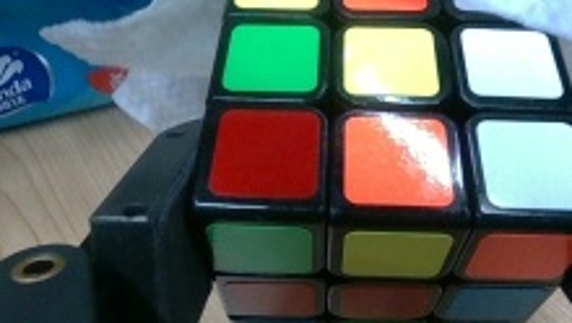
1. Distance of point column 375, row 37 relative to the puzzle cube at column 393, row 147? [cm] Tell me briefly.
That's roughly 1.9 centimeters.
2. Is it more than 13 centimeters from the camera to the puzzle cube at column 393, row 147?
Nope
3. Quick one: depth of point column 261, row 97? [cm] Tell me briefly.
It's about 7.4 centimeters away.
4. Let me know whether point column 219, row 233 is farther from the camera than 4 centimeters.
Yep
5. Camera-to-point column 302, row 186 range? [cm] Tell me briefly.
Maybe 6.7 centimeters.
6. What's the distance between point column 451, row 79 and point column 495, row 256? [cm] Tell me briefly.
The distance is about 2.4 centimeters.
